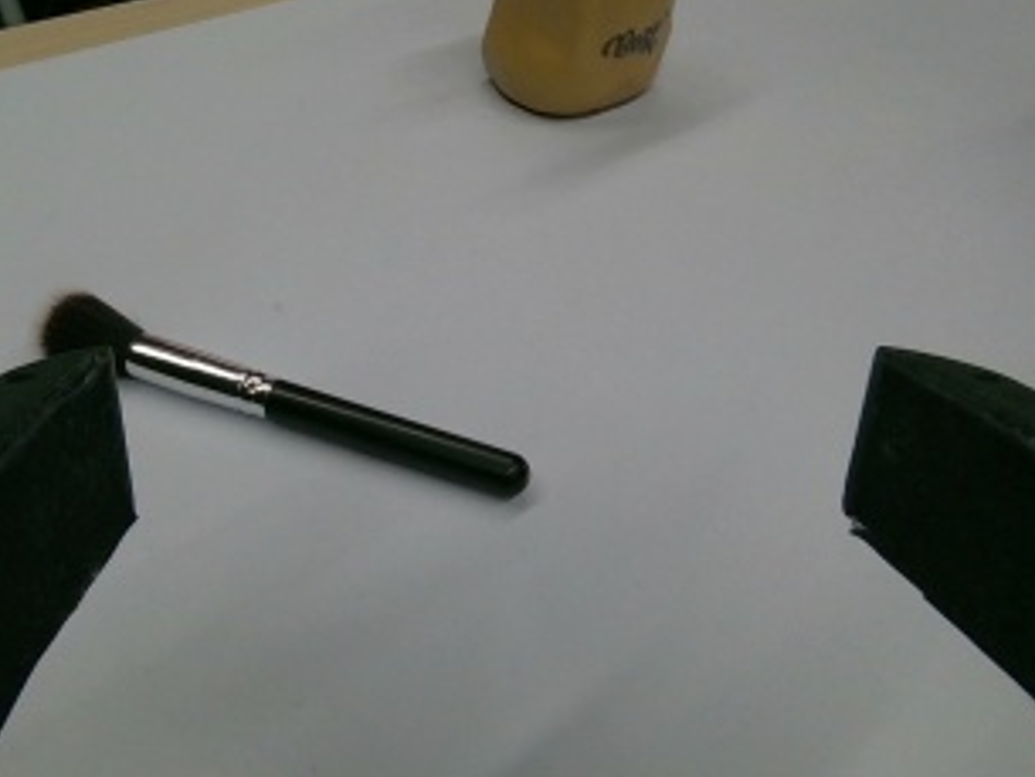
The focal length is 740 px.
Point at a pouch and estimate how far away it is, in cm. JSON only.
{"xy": [578, 35], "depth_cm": 30.1}
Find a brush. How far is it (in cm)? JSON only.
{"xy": [296, 405], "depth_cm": 19.9}
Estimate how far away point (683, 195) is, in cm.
29.1
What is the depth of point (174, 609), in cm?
16.5
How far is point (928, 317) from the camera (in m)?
0.244
